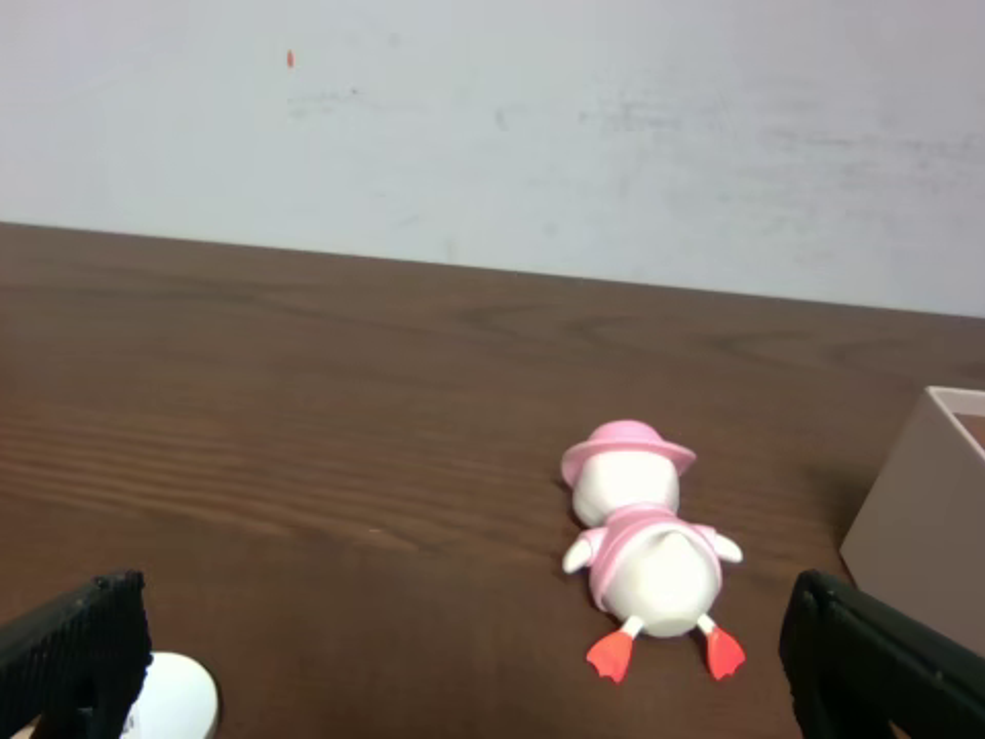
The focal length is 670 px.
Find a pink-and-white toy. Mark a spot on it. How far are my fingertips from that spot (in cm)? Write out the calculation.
Where the fingertips would meet: pixel (451, 607), depth ≈ 9.5 cm
Pink-and-white toy: pixel (649, 555), depth ≈ 27.0 cm
Ahead = object depth − fingertip depth = 27.0 − 9.5 = 17.5 cm
Right of the fingertips ≈ 7.9 cm
Down from the fingertips ≈ 4.1 cm
Straight-line distance = √(ahead² + right² + down²) = √(17.5² + 7.9² + 4.1²) = 19.6 cm
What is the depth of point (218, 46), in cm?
52.7
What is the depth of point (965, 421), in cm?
28.4
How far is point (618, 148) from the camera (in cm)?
53.9
